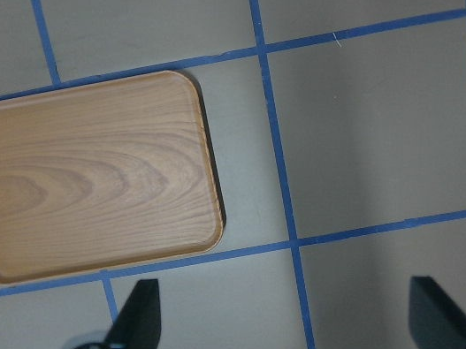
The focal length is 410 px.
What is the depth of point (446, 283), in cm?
51.9
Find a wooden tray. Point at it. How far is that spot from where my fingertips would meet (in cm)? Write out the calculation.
Where the fingertips would meet: pixel (281, 287), depth: about 16.0 cm
Wooden tray: pixel (91, 177), depth: about 49.5 cm
Ahead = object depth - fingertip depth = 49.5 - 16.0 = 33.5 cm
Right of the fingertips: about -20.5 cm
Down from the fingertips: about -1.2 cm
Total distance = sqrt(ahead^2 + right^2 + down^2) = sqrt(33.5^2 + (-20.5)^2 + (-1.2)^2) = 39.3 cm
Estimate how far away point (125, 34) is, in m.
0.47
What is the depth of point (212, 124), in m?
0.49
